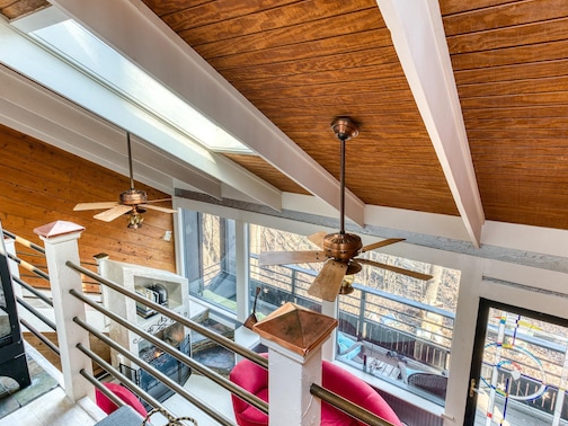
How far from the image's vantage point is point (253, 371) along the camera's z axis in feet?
12.5

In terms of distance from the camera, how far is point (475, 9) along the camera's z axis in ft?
3.98

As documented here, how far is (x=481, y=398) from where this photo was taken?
359 cm

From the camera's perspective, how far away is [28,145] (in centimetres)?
477

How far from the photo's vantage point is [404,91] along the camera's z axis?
1740 mm

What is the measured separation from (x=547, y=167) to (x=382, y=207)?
1.78 metres

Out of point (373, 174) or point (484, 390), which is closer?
point (373, 174)

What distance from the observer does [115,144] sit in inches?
165

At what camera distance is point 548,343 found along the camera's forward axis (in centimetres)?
322

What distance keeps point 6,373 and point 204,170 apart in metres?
2.55

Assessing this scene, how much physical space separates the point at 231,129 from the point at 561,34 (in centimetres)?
170

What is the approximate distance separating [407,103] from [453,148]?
0.39 metres

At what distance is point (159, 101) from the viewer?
328 centimetres

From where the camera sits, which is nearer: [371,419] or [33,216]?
[371,419]

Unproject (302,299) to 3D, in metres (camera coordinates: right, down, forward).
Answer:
(0.28, 1.32, 5.40)

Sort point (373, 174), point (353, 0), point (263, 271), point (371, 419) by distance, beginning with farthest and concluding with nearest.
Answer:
point (263, 271)
point (373, 174)
point (353, 0)
point (371, 419)

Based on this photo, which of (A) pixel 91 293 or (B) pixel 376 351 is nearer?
(B) pixel 376 351

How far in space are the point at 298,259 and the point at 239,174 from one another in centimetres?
197

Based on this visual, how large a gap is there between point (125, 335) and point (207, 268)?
224 centimetres

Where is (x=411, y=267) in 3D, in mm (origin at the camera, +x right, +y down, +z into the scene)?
(1515, 645, 4158)

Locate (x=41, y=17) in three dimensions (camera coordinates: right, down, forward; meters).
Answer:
(-1.46, -1.17, 2.03)

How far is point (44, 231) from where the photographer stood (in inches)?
63.9

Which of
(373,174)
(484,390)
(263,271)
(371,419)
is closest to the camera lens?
(371,419)
